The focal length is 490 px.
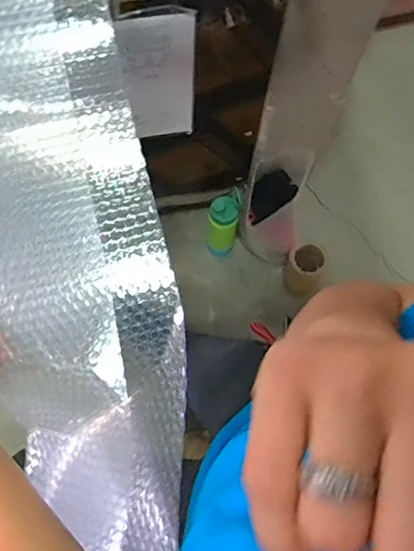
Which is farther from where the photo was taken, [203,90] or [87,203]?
[203,90]

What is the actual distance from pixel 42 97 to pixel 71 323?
0.25 meters

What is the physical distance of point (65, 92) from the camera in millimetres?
526

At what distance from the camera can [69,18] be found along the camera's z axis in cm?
51.1

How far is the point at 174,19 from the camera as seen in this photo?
0.71 m

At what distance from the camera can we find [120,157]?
1.733 ft

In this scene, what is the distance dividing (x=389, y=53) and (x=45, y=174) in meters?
1.42

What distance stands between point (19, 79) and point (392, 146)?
4.222 feet

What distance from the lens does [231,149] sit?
1073mm

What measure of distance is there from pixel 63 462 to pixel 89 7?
494 millimetres

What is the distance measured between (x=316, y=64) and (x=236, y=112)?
6.80 inches

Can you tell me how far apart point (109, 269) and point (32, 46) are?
253 mm

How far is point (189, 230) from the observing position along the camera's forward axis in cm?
132.9

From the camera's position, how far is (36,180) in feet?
1.70

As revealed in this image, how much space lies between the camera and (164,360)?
51.4cm

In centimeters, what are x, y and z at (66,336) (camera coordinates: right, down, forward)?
(-14.0, 6.1, 48.3)

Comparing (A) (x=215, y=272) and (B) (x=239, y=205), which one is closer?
(B) (x=239, y=205)

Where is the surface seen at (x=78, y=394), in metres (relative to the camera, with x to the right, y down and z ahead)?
(-0.130, 0.120, 0.491)

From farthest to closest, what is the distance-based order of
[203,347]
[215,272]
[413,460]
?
[215,272]
[203,347]
[413,460]

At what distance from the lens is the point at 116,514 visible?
47.8 centimetres

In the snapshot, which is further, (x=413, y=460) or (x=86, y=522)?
(x=86, y=522)

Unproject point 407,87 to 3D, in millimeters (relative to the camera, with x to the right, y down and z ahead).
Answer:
(660, -621, 1607)

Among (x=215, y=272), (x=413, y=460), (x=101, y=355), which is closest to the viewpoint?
(x=413, y=460)
